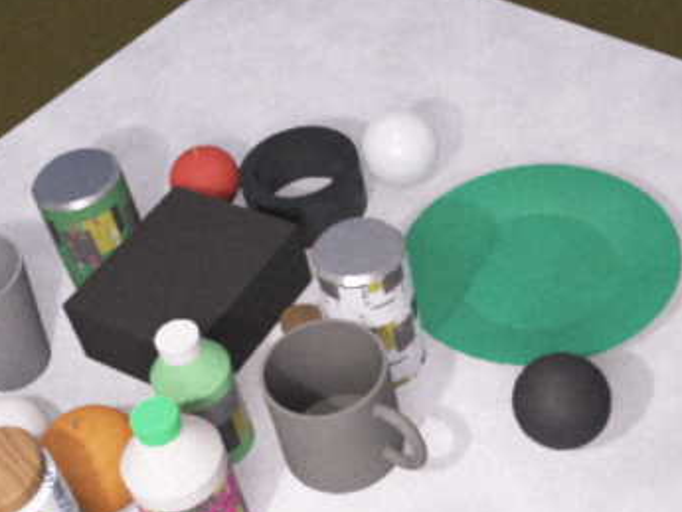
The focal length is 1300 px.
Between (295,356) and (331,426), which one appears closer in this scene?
(331,426)

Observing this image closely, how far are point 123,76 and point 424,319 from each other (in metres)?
0.486

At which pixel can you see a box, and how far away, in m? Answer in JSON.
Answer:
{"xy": [190, 279], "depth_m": 0.987}

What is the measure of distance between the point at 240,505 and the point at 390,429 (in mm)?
115

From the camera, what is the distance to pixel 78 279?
106.7cm

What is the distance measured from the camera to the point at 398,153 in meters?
1.067

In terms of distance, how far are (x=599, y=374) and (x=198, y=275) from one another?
31.1 centimetres

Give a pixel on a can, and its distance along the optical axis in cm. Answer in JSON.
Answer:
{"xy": [372, 287], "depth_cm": 88.1}

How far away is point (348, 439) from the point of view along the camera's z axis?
86.2 centimetres

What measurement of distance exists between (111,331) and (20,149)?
0.348 m

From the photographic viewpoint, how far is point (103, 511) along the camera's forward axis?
2.917 ft

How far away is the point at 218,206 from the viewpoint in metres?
1.042

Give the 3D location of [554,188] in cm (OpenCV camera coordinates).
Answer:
(17.3, -5.4, 106.6)

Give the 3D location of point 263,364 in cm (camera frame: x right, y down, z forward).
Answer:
(-5.3, 7.4, 88.5)

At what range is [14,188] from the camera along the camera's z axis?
1.208 m

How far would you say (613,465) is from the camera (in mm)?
883

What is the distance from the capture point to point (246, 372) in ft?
3.271
